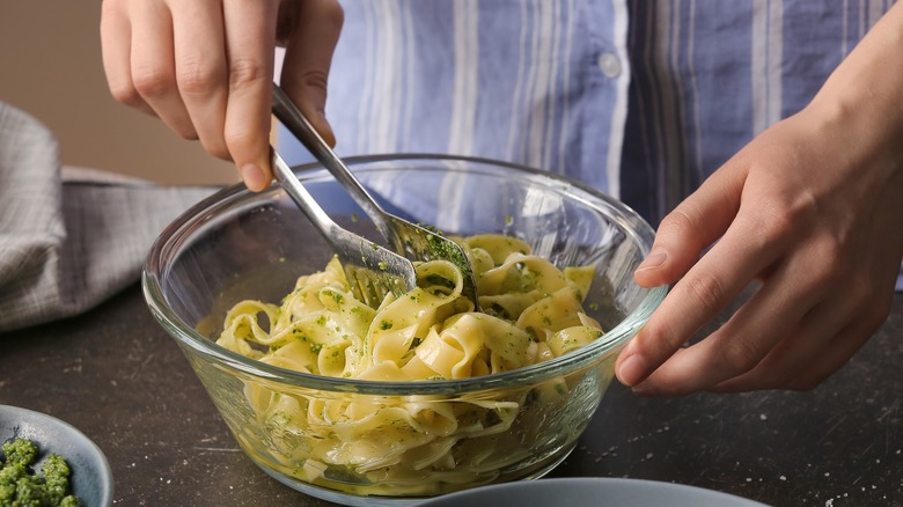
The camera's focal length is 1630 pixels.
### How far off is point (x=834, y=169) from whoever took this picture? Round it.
28 inches

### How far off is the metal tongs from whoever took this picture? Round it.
29 inches

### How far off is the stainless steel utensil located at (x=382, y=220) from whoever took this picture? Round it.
29 inches

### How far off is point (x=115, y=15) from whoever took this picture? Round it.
29 inches

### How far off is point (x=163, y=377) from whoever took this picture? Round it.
31 inches

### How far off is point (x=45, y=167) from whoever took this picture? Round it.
37 inches

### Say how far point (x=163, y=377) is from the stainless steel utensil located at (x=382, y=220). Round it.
5 inches

